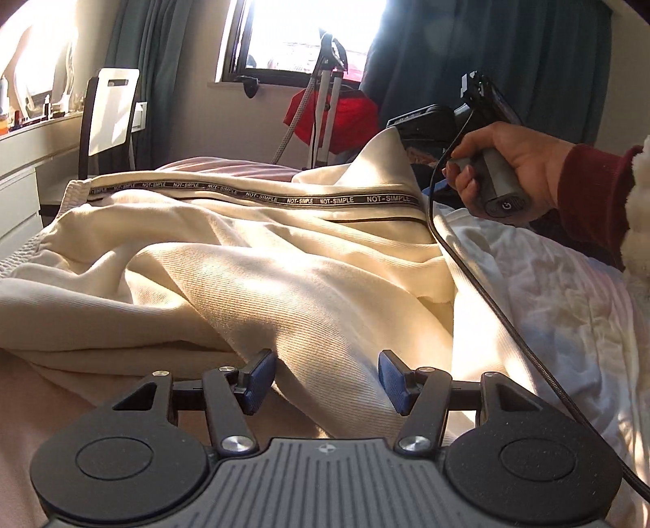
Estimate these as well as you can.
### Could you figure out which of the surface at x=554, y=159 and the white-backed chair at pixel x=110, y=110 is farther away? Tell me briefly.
The white-backed chair at pixel x=110, y=110.

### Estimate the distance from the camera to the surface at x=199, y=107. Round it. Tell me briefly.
About 54 in.

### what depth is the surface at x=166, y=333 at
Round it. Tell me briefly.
Approximately 6 in.

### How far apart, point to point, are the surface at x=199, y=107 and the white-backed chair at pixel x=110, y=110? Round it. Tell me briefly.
My estimate is 26 in.

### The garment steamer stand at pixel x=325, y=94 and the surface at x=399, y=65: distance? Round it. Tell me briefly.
About 24 in, straight-line.

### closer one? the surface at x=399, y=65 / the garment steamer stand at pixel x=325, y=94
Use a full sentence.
It looks like the garment steamer stand at pixel x=325, y=94 is nearer.

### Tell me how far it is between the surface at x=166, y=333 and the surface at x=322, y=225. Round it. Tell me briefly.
Just about 7 in.

